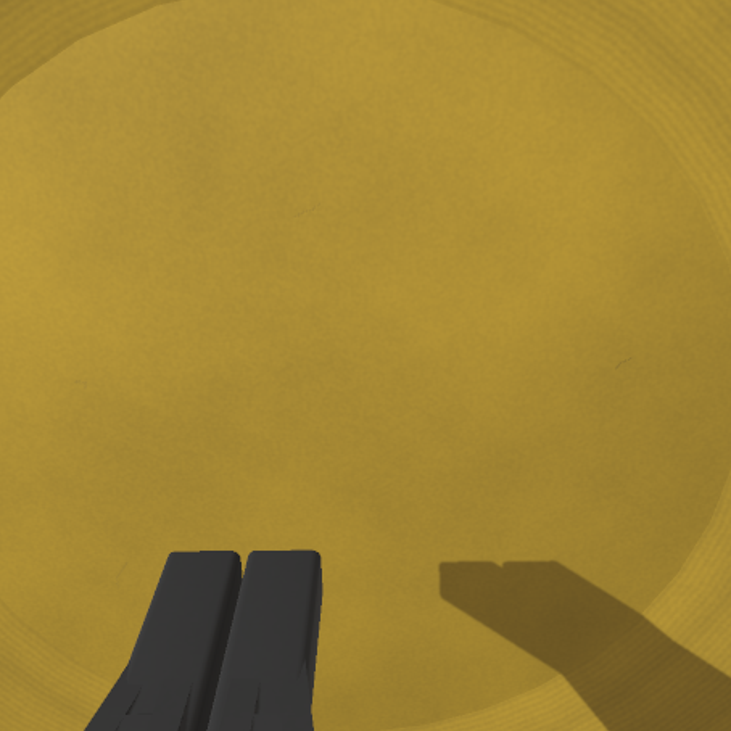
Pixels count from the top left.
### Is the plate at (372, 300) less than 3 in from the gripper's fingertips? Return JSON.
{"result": true}

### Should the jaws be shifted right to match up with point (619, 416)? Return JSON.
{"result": true}

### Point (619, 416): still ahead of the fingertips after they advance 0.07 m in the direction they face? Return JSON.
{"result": false}

